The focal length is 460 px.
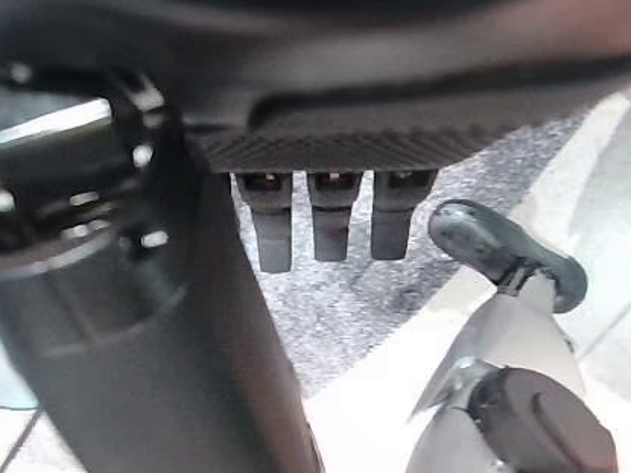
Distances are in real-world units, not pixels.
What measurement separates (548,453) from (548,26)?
0.226 m

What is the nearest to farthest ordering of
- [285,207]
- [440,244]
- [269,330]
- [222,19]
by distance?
1. [222,19]
2. [269,330]
3. [285,207]
4. [440,244]

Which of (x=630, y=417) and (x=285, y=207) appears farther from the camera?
(x=630, y=417)

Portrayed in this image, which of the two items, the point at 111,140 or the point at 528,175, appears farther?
the point at 528,175

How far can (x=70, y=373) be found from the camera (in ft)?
0.169

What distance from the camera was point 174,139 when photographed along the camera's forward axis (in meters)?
0.057

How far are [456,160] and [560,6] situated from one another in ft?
0.099

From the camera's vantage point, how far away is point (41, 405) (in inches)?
2.16

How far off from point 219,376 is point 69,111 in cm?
3.6

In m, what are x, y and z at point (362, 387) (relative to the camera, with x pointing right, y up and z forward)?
(0.076, -0.249, 0.742)

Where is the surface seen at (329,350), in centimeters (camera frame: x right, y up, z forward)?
(2.1, -18.8, 74.3)

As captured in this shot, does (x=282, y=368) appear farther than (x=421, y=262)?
No

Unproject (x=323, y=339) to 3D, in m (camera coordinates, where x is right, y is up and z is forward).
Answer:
(0.010, -0.169, 0.739)

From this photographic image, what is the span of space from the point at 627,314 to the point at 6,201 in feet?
2.343

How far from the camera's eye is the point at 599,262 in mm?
603

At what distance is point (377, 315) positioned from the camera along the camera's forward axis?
0.683m

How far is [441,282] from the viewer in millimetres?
645

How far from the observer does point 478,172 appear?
0.612 metres

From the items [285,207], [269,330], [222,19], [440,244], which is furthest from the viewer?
[440,244]

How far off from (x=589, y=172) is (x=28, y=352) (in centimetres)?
64.0

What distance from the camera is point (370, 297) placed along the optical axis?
26.67 inches

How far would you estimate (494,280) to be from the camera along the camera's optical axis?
57.6 centimetres

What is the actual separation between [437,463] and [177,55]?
0.223 meters
